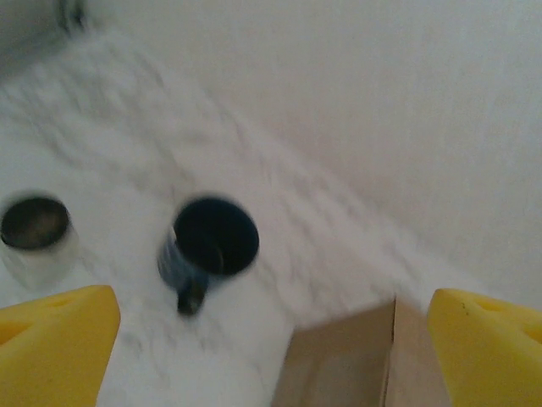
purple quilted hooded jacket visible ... no
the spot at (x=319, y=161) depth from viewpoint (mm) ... 580
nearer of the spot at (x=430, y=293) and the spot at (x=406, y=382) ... spot at (x=406, y=382)
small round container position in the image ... (x=35, y=227)
